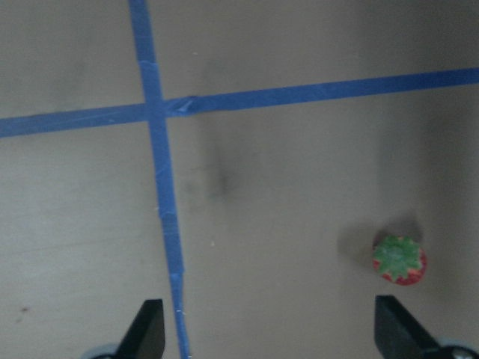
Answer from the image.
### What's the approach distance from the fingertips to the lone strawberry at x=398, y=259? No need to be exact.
about 2 inches

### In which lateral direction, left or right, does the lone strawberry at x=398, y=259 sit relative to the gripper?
right

